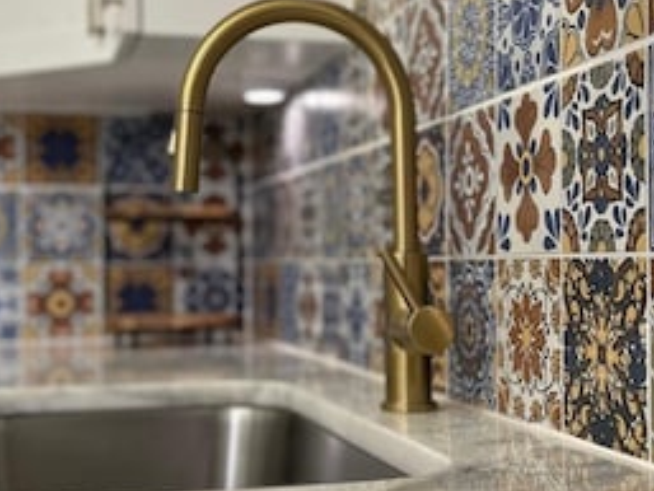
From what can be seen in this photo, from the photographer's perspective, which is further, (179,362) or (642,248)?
(179,362)

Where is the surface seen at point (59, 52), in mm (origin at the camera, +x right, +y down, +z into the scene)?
(-405, -293, 1726)

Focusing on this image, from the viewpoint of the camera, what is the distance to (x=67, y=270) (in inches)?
92.0

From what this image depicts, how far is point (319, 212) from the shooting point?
1821 mm

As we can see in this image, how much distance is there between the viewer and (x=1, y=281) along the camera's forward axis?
2.31 m

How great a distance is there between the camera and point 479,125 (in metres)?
1.16

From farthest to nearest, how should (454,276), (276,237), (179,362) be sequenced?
1. (276,237)
2. (179,362)
3. (454,276)

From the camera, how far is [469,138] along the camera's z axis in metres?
1.19

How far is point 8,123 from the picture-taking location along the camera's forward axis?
233cm

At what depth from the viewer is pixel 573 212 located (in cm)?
96

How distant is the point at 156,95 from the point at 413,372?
1.14m

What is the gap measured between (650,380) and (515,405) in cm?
25

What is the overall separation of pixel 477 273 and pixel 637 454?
35cm

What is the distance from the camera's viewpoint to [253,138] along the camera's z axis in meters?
2.40

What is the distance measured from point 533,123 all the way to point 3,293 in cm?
155

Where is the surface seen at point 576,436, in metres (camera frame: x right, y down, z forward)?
(0.21, 0.16, 0.95)

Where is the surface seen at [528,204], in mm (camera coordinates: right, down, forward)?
(184, -37, 1045)

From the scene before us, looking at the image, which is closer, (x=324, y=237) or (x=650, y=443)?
(x=650, y=443)

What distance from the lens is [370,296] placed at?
1550 millimetres

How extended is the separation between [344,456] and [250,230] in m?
1.28

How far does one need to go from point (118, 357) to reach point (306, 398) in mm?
695

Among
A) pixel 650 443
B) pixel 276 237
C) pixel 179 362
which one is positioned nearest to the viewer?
pixel 650 443
